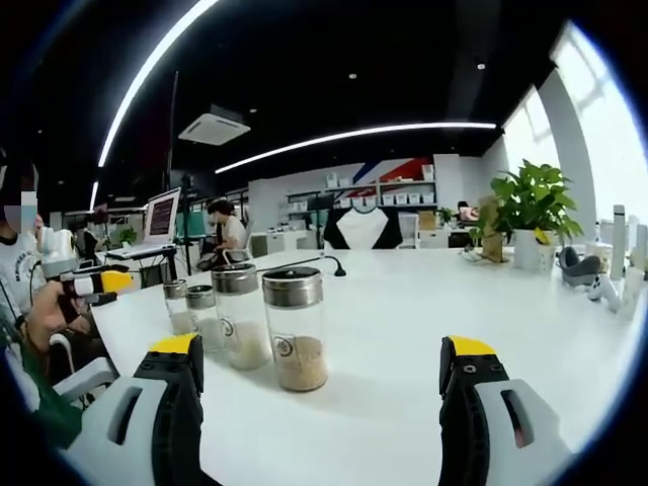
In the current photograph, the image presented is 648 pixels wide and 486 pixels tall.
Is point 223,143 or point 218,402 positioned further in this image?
point 223,143

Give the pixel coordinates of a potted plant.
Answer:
[527, 207]

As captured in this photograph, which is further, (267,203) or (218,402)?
(267,203)

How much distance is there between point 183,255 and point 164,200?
137.2cm

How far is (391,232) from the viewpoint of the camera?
3.880ft

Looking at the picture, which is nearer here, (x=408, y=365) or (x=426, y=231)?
(x=408, y=365)

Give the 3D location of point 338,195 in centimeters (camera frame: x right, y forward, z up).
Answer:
(42.4, 541.2, 122.4)

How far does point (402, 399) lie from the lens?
150 millimetres

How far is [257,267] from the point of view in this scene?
33.09 inches

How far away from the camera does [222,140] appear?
3.106 metres

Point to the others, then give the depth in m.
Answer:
(238, 315), 0.204 m

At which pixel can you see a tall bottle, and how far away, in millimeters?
(295, 327), 167 millimeters

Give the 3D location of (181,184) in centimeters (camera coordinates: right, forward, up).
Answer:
(-139.2, 173.4, 58.2)

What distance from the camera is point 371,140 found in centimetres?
456.0

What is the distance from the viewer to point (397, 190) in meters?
4.897

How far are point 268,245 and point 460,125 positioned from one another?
4136 mm

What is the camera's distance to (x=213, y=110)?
87.56 inches

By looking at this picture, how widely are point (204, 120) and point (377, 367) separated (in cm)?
330.4

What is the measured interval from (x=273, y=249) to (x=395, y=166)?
358.3 cm

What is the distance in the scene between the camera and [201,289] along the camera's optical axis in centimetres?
25.1
